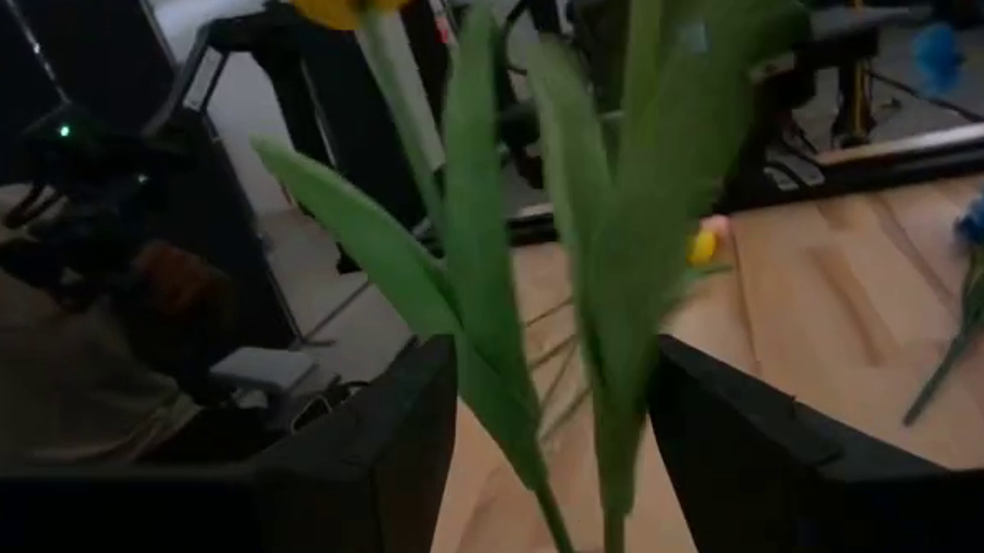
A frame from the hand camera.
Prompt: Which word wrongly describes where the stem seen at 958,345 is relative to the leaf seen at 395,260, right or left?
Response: Left.

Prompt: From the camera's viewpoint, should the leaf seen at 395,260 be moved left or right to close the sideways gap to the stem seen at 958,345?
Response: Right.

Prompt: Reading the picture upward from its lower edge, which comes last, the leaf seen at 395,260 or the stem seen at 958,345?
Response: The leaf.

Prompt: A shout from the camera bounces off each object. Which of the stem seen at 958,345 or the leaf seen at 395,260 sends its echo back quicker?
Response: The leaf.

